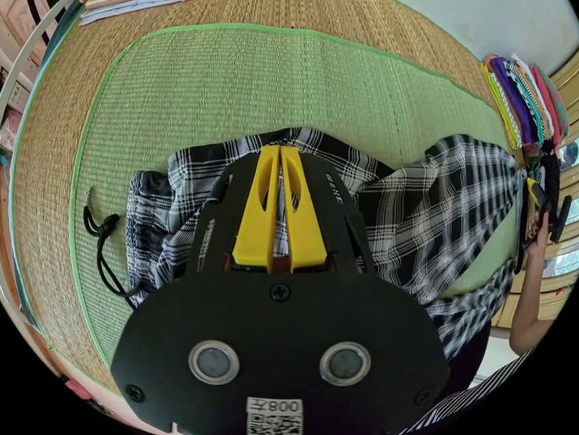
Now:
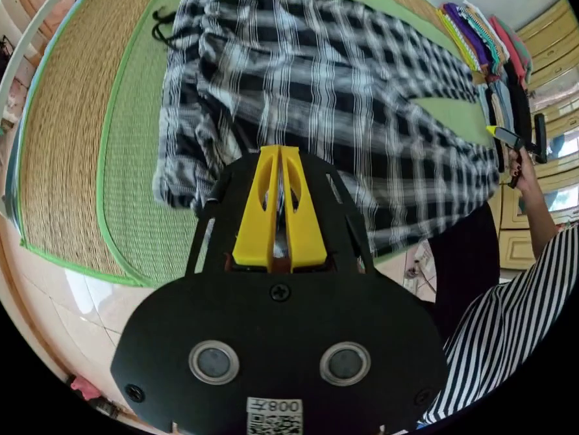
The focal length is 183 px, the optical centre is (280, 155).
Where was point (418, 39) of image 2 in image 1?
[473, 154]
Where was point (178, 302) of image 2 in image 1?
on the gripper
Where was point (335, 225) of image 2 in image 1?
on the gripper
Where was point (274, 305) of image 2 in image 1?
on the gripper
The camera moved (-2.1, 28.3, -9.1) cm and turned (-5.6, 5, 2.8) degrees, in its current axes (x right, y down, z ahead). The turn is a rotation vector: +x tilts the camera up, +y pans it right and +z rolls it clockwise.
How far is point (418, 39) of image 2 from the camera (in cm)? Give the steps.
In image 1: (473, 154)
Lens distortion: too large to triangulate
Estimated depth ≈ 36.9 cm
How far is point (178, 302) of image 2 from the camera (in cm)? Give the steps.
In image 1: it moves with the camera, so can't triangulate
Estimated depth ≈ 4.1 cm
